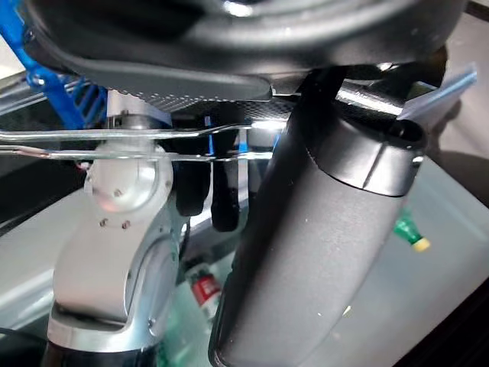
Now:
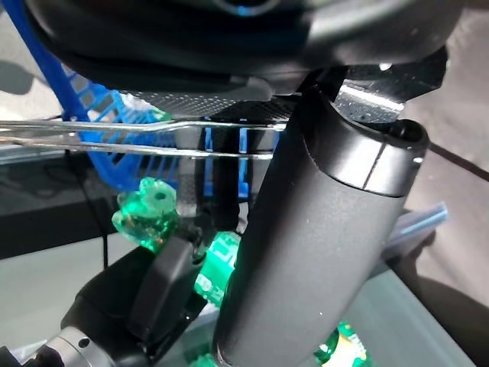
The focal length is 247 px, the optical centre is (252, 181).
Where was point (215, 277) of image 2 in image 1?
hidden
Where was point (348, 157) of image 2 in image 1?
moved
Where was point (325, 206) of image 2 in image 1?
moved
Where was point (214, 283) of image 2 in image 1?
hidden
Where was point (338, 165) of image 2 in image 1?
moved
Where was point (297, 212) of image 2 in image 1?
moved
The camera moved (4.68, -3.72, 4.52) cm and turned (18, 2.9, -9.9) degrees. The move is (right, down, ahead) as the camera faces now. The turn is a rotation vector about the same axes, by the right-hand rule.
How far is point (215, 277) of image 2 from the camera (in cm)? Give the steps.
Match in image 1: hidden, so can't triangulate
Depth by eye ≈ 19.6 cm
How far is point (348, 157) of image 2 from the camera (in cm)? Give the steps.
Match in image 1: it moved, so can't triangulate
Depth by eye ≈ 6.3 cm
